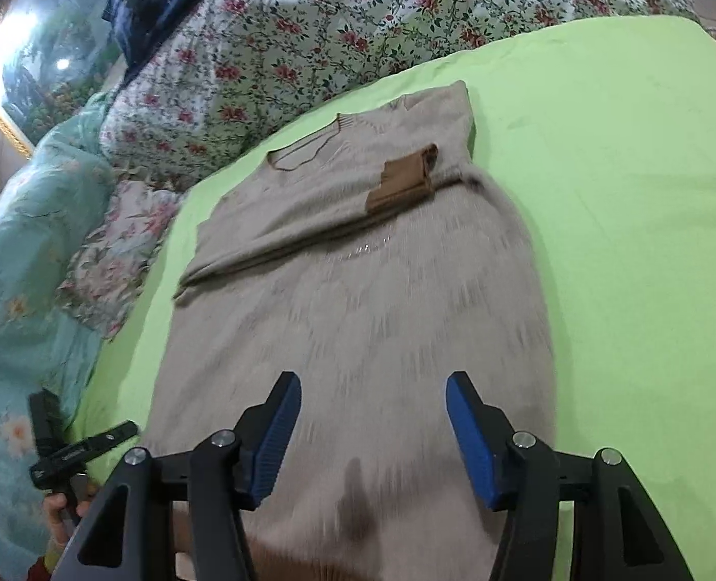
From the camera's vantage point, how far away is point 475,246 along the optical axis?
19.4cm

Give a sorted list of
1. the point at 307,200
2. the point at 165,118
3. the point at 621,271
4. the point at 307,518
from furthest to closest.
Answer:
1. the point at 165,118
2. the point at 307,200
3. the point at 307,518
4. the point at 621,271

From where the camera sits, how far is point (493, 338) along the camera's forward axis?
0.482 ft

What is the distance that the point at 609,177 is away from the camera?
164mm

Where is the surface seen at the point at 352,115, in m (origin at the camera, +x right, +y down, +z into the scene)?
(-0.011, -0.259, 0.415)

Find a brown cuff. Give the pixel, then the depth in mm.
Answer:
(401, 185), 276 mm

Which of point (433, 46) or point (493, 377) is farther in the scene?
point (433, 46)

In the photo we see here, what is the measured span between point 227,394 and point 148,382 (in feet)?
0.79

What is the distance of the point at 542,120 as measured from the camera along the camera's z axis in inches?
9.24

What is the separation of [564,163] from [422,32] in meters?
0.39

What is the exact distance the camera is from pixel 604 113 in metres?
0.19

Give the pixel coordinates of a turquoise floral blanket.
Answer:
(21, 266)

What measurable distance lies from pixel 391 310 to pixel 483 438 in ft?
0.49

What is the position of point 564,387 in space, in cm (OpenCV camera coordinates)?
(10.0, 4.6, 12.5)

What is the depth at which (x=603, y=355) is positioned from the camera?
12.0 cm

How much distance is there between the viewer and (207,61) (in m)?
0.43

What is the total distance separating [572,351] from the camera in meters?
0.13

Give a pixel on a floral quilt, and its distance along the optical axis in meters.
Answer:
[323,42], 0.414 meters

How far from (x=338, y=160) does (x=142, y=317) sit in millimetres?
501

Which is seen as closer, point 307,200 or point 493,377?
point 493,377
